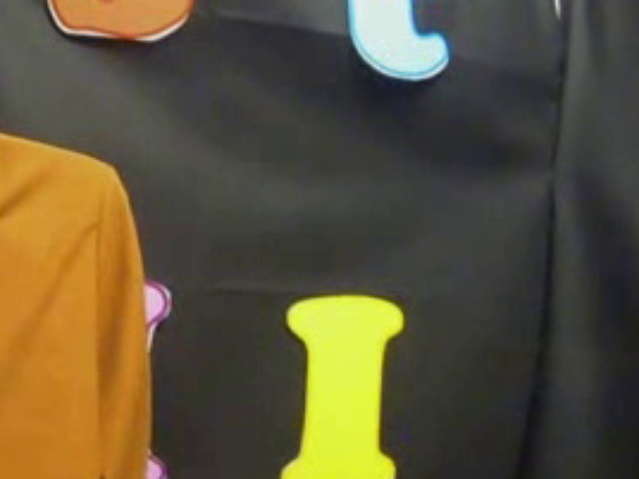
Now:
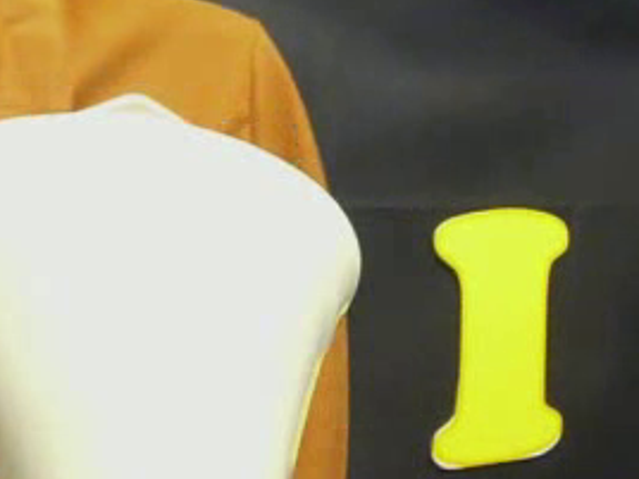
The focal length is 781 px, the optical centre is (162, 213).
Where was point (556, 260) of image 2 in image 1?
[392, 338]
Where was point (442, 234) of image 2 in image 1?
[294, 313]
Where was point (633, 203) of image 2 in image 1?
[471, 294]
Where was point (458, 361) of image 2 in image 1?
[304, 413]
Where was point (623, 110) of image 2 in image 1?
[462, 216]
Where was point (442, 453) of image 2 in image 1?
out of view
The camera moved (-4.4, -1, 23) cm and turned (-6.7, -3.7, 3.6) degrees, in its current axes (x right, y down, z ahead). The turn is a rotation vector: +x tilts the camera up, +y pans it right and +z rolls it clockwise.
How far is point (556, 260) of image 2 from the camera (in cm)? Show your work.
In image 1: (392, 338)
Lens distortion: too large to triangulate
Estimated depth: about 77.1 cm
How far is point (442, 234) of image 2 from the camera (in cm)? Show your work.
In image 1: (294, 313)
Lens distortion: too large to triangulate
Estimated depth: about 74.8 cm
